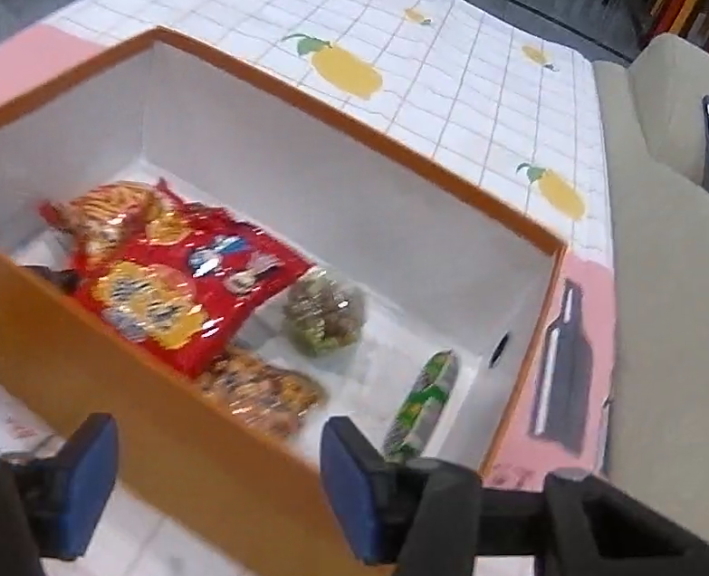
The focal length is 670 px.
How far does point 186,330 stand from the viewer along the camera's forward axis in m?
0.328

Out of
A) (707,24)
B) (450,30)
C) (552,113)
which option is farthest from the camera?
(707,24)

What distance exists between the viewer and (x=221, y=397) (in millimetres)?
334

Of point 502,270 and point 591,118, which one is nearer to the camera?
point 502,270

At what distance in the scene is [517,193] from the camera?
60.9 centimetres

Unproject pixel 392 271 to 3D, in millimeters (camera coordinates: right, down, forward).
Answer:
(25, -11, 438)

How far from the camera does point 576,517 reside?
3.25 inches

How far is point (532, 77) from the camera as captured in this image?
813mm

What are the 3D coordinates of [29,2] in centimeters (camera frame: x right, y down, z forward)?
(-72.7, -66.8, 133.7)

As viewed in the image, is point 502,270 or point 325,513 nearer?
point 325,513

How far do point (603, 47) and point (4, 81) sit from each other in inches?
92.17

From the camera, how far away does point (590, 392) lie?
1.529 feet

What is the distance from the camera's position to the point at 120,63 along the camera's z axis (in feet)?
1.273

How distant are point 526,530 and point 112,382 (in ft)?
0.666

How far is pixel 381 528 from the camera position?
0.097 meters

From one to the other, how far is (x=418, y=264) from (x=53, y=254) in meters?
0.228

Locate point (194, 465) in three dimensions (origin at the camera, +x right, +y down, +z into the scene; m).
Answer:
(-0.063, 0.072, 0.264)

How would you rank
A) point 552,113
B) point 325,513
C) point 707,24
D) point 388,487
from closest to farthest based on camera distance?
point 388,487 < point 325,513 < point 552,113 < point 707,24

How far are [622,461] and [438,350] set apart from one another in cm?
16.0

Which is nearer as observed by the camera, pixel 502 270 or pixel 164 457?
pixel 164 457

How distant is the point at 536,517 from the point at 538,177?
1.936 ft

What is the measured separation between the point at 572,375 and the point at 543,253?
13.0 centimetres

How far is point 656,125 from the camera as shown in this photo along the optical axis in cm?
85.5
